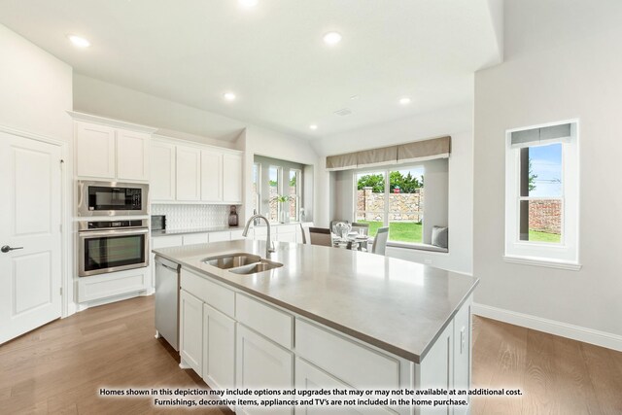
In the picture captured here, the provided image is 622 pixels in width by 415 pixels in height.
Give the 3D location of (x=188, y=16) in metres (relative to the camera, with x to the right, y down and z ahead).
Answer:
(-1.05, -1.63, 2.25)

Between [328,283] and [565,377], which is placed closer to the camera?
[328,283]

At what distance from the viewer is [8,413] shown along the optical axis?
167cm

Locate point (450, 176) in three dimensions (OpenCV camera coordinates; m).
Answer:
(2.54, -0.57, 4.80)

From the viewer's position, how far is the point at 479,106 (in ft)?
10.3

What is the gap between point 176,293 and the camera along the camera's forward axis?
2.14 metres

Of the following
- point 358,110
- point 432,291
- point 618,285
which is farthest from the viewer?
point 358,110

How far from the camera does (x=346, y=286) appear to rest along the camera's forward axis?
1.42 metres

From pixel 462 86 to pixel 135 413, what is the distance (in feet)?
15.5

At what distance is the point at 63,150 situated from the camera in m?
3.02

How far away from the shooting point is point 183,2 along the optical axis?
210cm

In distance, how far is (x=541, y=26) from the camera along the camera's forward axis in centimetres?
271

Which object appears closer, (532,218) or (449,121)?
(532,218)

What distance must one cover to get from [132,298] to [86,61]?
9.83 ft

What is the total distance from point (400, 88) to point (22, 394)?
4.73m

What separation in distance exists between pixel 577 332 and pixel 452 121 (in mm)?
3313

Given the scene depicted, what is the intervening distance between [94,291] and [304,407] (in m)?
3.47

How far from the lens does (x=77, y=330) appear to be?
107 inches

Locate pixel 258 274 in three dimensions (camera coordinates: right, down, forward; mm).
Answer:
(-322, 408, 1604)

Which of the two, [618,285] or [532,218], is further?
[532,218]

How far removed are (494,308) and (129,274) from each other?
4.65 metres

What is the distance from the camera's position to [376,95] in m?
3.85

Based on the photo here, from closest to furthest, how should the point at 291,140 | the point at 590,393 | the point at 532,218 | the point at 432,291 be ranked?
the point at 432,291
the point at 590,393
the point at 532,218
the point at 291,140
